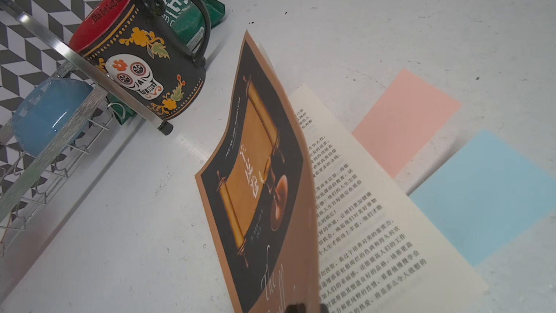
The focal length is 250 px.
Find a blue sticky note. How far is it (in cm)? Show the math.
Location: (489, 195)
Opposite edges: (444, 236), (529, 160)
Size in pixels = sqrt((529 - 444)**2 + (236 - 160)**2) = 114 px
Real size ~ 6.7 cm
Distance = focal length * real size / size in pixels = 250 * 6.7 / 114 = 14.7 cm
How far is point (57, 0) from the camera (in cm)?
38.5
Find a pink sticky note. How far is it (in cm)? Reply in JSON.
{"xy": [405, 118], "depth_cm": 19.5}
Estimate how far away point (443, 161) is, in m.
0.171
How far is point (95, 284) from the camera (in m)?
0.281
